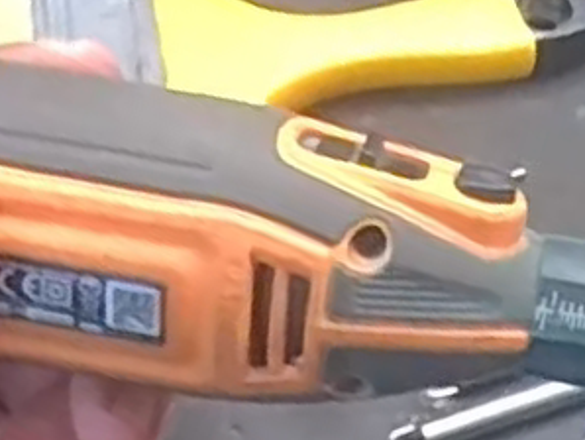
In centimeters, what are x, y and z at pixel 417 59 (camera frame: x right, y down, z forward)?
(3.5, -4.5, 35.5)

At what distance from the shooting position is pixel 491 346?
20.9 centimetres

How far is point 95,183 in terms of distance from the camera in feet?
0.676

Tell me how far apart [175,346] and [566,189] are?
0.166 meters

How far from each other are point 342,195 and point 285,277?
0.016m

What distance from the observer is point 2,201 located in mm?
210

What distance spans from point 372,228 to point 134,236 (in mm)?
38

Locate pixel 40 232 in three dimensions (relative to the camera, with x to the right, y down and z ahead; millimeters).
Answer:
(-40, 2, 208)

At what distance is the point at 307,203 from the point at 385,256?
1.5 cm

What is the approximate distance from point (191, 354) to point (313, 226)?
3.1 centimetres

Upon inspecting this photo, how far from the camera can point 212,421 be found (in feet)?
1.037

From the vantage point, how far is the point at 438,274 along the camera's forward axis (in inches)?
8.08

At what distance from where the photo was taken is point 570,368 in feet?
0.689

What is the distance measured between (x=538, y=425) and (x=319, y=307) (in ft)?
0.402

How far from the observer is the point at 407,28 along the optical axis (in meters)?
0.359

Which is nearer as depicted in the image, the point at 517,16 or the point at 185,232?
the point at 185,232

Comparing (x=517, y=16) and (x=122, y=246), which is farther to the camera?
(x=517, y=16)

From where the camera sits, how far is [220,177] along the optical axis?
205mm

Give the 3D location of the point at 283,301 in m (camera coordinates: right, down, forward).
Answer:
(-0.001, 0.013, 0.207)

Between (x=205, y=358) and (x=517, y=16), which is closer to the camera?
(x=205, y=358)

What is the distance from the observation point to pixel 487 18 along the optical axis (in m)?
0.359
